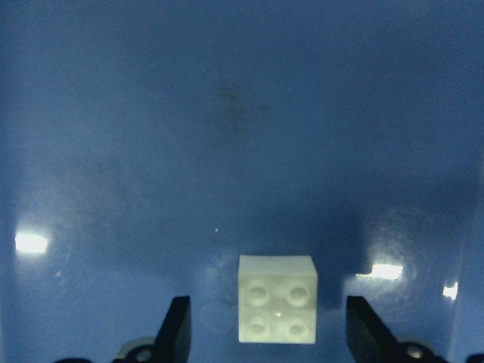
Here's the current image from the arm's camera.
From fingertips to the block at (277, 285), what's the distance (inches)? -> Approximately 0.8 in.
